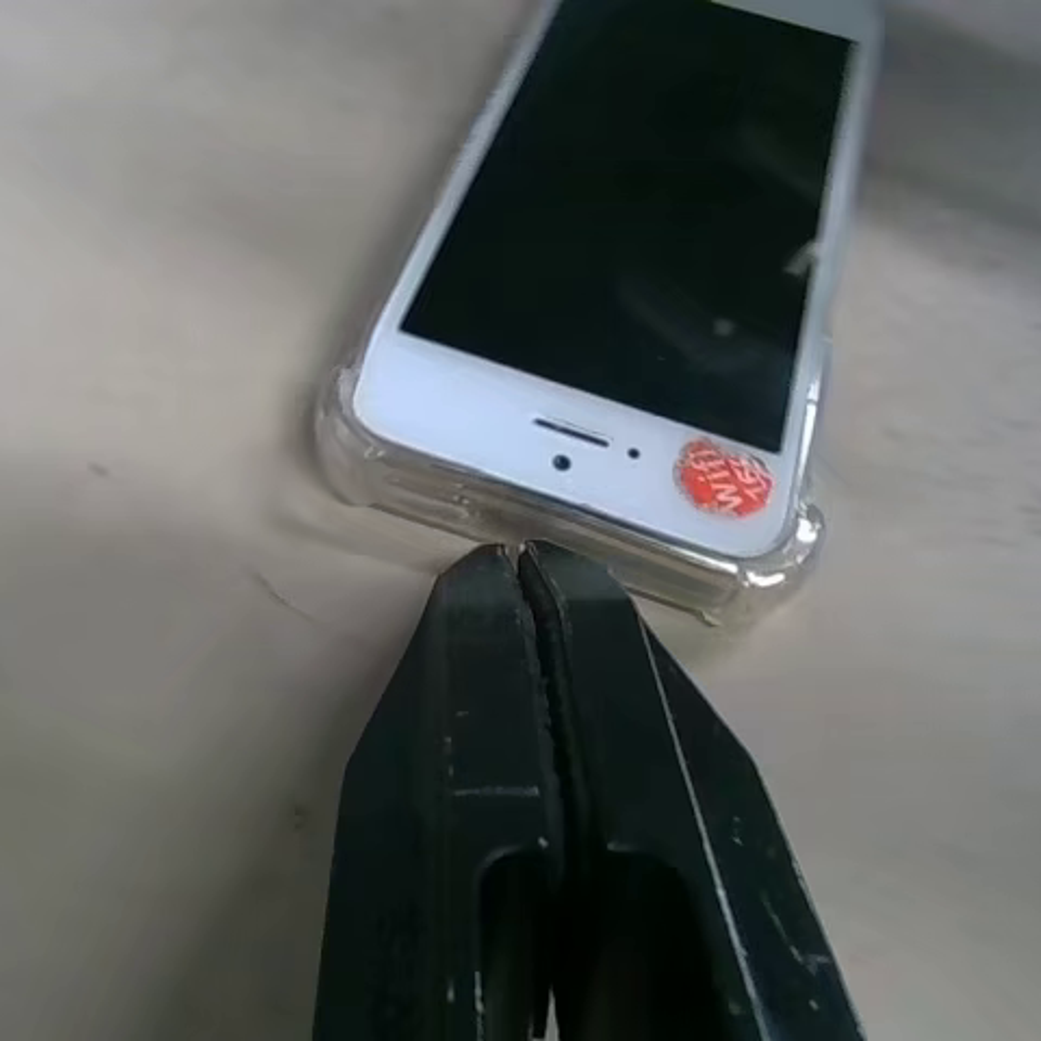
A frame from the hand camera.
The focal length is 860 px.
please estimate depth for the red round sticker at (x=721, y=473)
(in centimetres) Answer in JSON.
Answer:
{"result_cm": 10.6}
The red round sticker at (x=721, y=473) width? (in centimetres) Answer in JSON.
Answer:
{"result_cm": 1.2}
